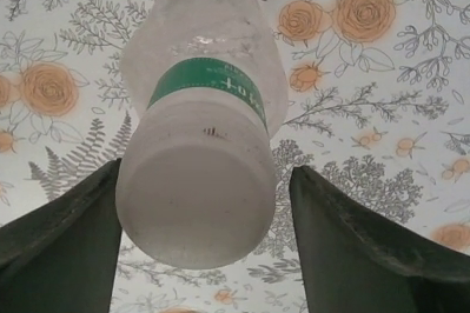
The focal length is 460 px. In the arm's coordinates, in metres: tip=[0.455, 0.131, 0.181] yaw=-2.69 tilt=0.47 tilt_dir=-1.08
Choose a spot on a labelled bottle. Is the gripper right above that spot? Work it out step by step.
Labelled bottle: at (202, 84)
Going straight down, the gripper lands at: (207, 171)
Offset right in the image ≈ -0.002 m
Offset up in the image ≈ 0.025 m
Image right, in the arm's axes = (cos(yaw), sin(yaw)) = (cos(-2.69), sin(-2.69)) = (-0.900, -0.436)
Image up, in the arm's axes = (-sin(yaw), cos(yaw)) = (0.436, -0.900)
Move = offset right * image right + offset up * image up = -0.002 * (-0.900, -0.436) + 0.025 * (0.436, -0.900) = (0.013, -0.022) m
Target = tip + move = (0.455, 0.131) + (0.013, -0.022) = (0.468, 0.109) m
Length of the move = sqrt(0.013^2 + (-0.022)^2) = 0.026 m
Lined up (within 0.02 m)? 0.026 >= 0.02, so no
